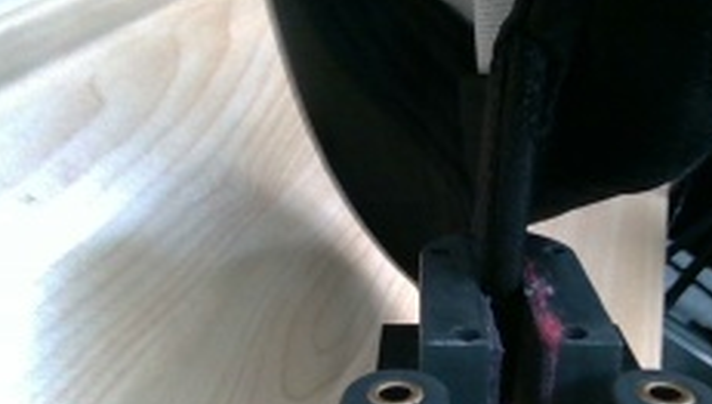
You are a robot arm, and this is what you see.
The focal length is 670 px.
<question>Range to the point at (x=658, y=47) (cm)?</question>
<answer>Estimated at 8.2 centimeters.</answer>
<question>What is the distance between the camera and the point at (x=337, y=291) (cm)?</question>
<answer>Maybe 25.2 centimeters.</answer>
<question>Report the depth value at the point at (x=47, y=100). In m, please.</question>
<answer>0.260 meters or so.</answer>
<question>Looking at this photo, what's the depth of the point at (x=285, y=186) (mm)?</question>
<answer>It's about 279 millimeters away.</answer>
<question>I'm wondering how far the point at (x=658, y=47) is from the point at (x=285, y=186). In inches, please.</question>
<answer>~8.2 inches</answer>
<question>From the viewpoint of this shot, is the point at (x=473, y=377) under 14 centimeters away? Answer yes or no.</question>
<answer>yes</answer>
